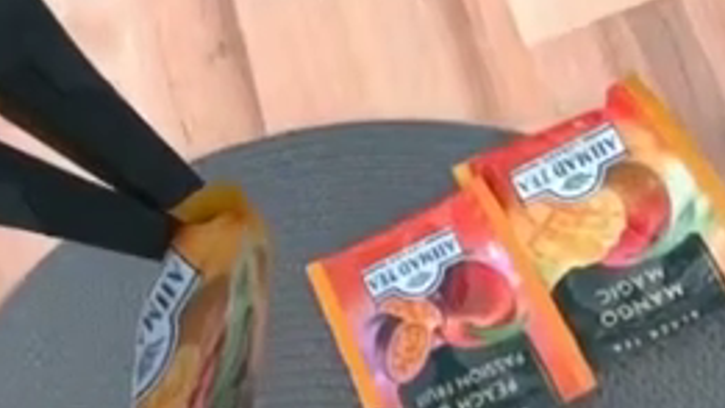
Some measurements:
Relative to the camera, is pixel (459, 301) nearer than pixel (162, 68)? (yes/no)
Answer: yes
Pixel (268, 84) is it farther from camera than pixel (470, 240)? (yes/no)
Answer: yes
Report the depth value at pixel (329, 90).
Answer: 0.339 m
